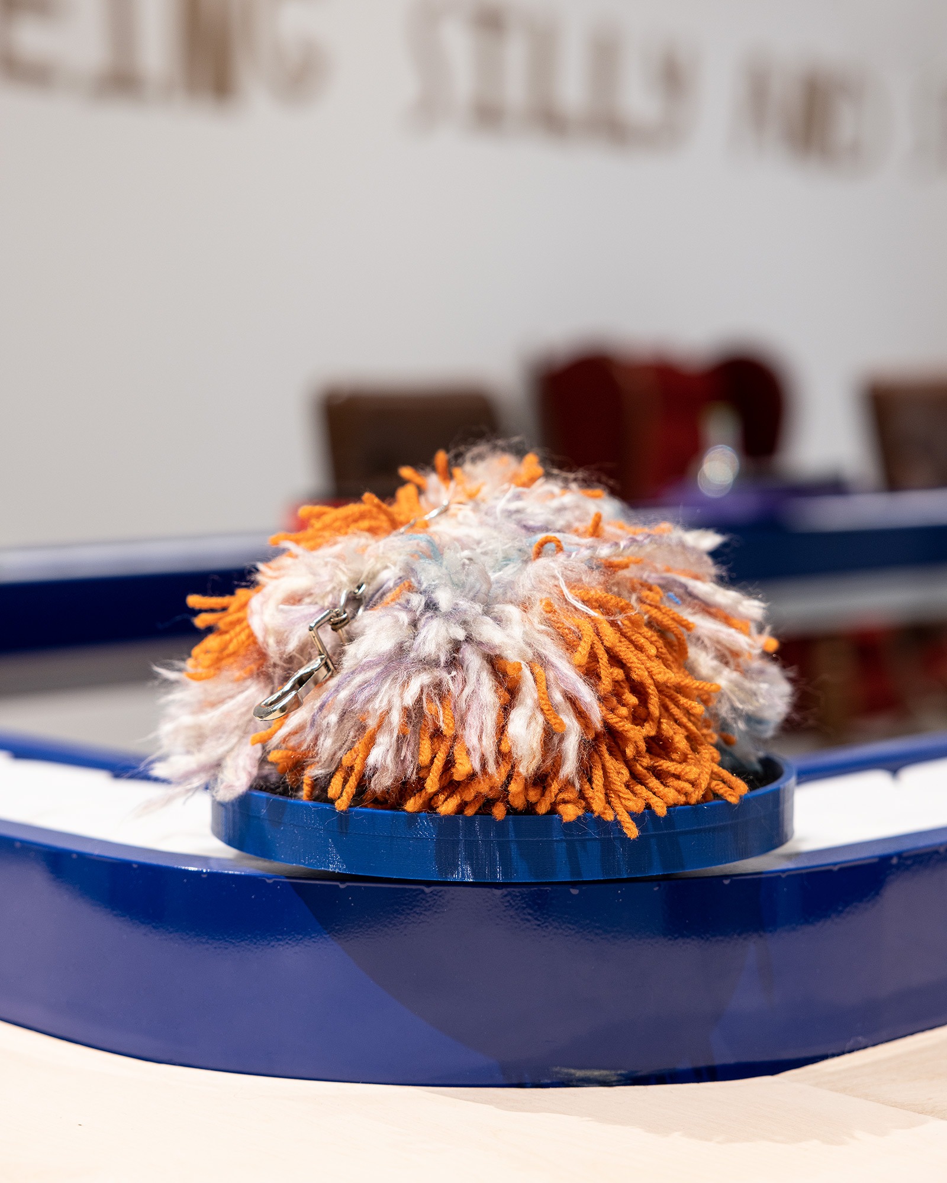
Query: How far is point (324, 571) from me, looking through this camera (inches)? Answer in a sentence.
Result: The distance from the camera to point (324, 571) is 19.7 in.
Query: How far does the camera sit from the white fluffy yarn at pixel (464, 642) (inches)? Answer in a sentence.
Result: Seen from the camera, the white fluffy yarn at pixel (464, 642) lies at a depth of 18.9 in.
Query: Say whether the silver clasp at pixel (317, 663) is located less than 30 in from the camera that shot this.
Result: Yes
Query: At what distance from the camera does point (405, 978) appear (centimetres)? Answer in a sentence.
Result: From the viewpoint of this photo, point (405, 978) is 49.0 cm away.
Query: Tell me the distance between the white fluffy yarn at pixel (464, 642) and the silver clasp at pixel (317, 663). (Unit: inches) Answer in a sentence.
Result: Measured in 3D, the distance from the white fluffy yarn at pixel (464, 642) to the silver clasp at pixel (317, 663) is 1.5 in.
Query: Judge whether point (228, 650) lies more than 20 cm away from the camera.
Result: Yes
